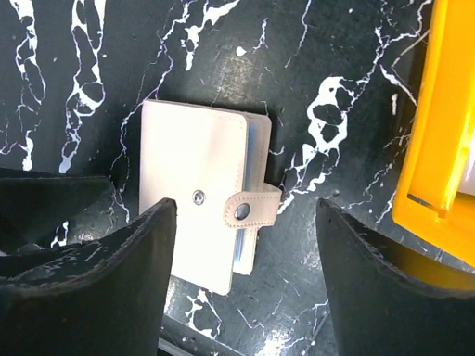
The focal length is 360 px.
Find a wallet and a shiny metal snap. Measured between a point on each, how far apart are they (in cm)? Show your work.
Wallet: at (203, 154), depth ≈ 20.5 cm
Shiny metal snap: at (242, 210), depth ≈ 19.1 cm
Difference in the image plane ≈ 3.7 cm
Depth difference = 20.5 - 19.1 = 1.4 cm
Total distance = sqrt(difference in the image plane^2 + depth difference^2) = sqrt(3.7^2 + 1.4^2) = 4.0 cm
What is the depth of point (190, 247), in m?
0.22
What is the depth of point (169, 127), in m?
0.21
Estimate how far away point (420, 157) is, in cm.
16.6
